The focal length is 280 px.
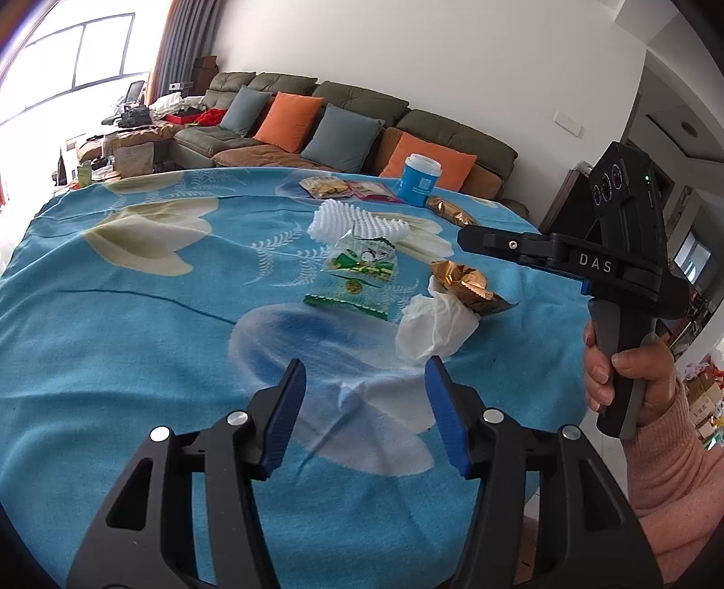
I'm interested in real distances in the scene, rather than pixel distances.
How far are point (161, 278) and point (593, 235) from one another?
1.687 metres

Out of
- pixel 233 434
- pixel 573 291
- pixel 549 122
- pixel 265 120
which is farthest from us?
pixel 265 120

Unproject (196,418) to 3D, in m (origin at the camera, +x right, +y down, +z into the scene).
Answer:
(-0.086, 0.064, 0.111)

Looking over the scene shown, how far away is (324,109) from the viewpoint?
147.5 cm

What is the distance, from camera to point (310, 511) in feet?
0.315

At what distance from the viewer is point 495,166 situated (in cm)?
125.4

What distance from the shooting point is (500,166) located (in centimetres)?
125.6

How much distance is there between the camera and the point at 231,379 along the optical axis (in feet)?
0.441

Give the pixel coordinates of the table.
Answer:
(113, 345)

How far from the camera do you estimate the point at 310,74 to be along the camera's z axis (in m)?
1.701

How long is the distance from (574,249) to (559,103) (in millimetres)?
1703

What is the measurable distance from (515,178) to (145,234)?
1.707m

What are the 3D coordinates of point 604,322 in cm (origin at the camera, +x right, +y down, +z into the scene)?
(16.6, 2.2, 14.0)

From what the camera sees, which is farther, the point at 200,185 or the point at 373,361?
the point at 200,185

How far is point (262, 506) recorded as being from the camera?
91 millimetres

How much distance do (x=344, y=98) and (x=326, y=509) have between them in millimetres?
1933

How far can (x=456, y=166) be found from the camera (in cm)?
116.5

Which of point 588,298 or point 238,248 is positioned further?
point 588,298
